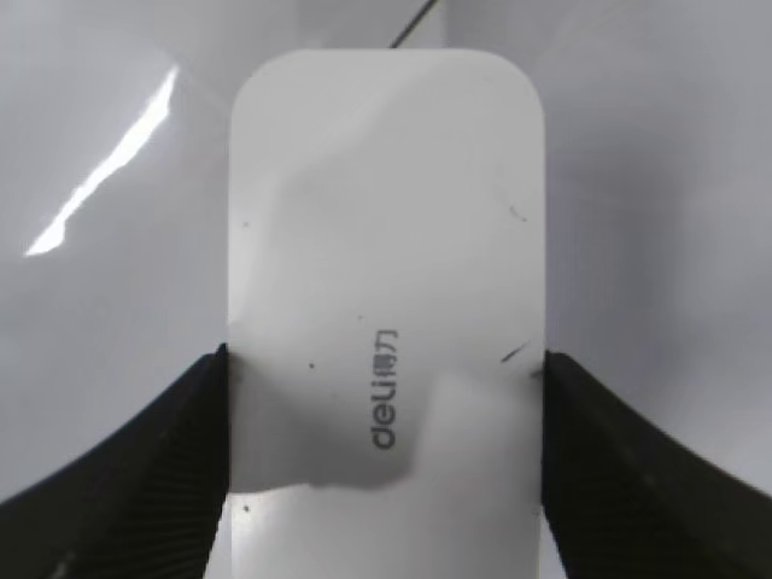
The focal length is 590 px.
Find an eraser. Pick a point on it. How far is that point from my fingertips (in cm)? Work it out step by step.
Where the fingertips would meet: at (383, 391), depth ~ 12.1 cm
Eraser: at (382, 218), depth ~ 11.2 cm
Ahead = object depth - fingertip depth = 11.2 - 12.1 = -0.9 cm
Right of the fingertips ~ 0.0 cm
Down from the fingertips ~ -3.5 cm
Straight-line distance = sqrt(ahead**2 + right**2 + down**2) = sqrt((-0.9)**2 + 0.0**2 + (-3.5)**2) = 3.6 cm
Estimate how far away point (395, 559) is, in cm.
11.3
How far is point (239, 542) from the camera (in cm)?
11.5
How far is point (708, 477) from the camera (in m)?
0.076
